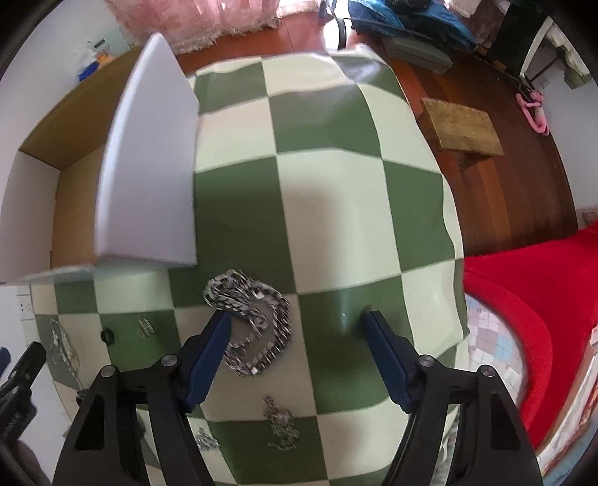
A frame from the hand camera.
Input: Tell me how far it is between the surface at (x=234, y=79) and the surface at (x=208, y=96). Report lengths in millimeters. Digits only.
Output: 31
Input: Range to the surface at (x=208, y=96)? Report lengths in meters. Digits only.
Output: 0.170
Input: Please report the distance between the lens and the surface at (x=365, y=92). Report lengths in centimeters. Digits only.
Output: 15.0
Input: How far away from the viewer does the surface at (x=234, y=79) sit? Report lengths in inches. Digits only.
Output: 6.8
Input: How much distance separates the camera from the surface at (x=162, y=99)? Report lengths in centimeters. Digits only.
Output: 7.9
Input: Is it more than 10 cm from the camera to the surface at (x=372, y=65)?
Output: Yes
